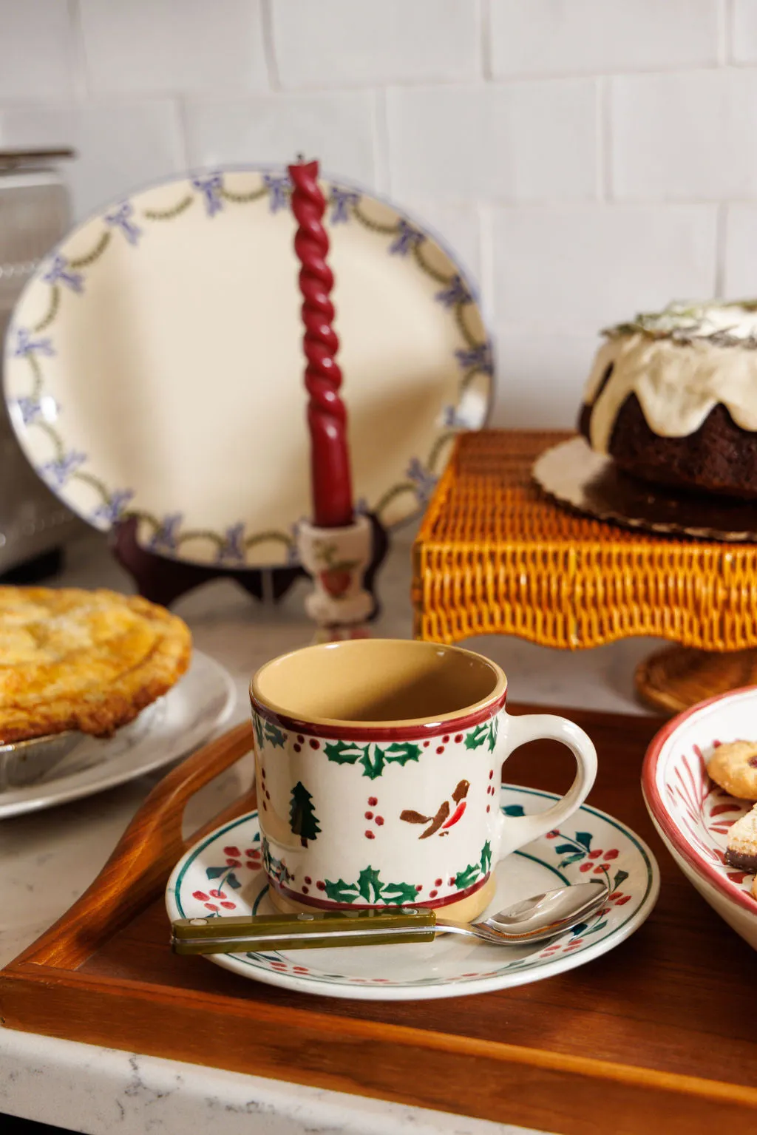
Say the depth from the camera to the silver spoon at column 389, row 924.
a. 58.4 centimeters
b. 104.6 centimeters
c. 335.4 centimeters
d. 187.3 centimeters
a
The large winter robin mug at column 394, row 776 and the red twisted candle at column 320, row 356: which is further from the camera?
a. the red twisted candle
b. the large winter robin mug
a
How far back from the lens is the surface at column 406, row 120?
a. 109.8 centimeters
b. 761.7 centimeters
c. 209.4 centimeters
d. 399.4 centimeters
a
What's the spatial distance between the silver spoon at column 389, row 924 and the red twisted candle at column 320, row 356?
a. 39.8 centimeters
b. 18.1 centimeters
a
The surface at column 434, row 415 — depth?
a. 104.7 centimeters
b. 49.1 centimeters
a
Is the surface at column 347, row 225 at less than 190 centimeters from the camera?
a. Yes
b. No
a
